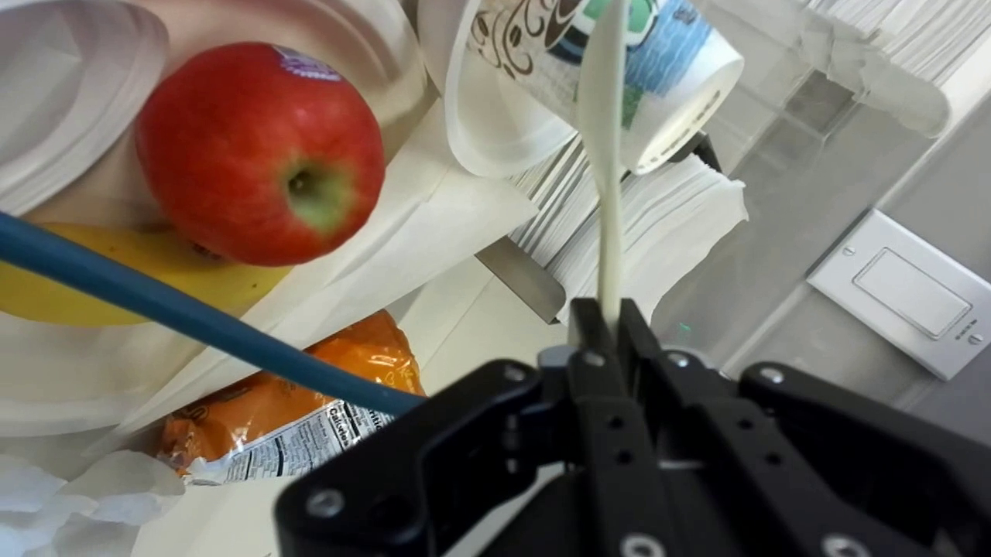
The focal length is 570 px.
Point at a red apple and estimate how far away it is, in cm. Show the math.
Pixel: (263, 155)
Edge pixels: (166, 216), (357, 92)
Apparent size = √((357 - 166)² + (216 - 92)²) = 228 px
Actual size ≈ 7.1 cm
Depth = focal length · actual size / apparent size = 570 · 7.1 / 228 = 17.8 cm
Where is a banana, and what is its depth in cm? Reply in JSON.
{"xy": [186, 271], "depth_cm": 21.2}
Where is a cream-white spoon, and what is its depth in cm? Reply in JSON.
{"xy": [609, 193], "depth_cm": 15.1}
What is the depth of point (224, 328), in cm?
13.4
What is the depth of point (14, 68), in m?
0.141
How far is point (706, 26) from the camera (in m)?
0.215
